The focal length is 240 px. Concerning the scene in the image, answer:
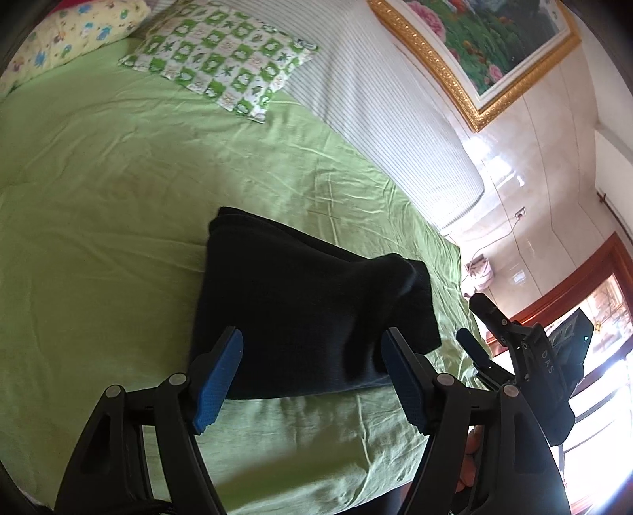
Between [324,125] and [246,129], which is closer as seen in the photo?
[246,129]

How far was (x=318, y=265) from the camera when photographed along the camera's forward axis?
0.682 ft

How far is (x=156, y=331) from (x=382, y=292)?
0.631 feet

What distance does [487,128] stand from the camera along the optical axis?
2.350ft

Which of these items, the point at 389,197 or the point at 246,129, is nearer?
the point at 246,129

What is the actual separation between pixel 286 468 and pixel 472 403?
181 millimetres

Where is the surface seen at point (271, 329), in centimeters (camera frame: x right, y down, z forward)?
(-2.8, 4.4, 16.8)

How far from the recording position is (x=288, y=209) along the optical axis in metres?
0.380

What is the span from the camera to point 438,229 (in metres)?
0.877

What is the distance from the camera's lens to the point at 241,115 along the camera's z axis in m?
0.407

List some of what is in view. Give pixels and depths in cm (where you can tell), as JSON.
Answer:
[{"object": "black pants", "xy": [301, 317], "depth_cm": 17.8}, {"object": "green sheet", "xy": [99, 222]}]

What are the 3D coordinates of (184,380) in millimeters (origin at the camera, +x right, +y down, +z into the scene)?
(-45, 40, 71)

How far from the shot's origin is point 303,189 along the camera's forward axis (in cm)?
44.6

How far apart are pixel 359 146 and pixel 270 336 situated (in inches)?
23.51

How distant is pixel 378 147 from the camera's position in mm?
606

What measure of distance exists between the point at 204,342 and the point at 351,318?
11.6cm

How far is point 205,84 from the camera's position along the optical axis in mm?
339

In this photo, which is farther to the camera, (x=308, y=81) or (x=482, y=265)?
(x=482, y=265)
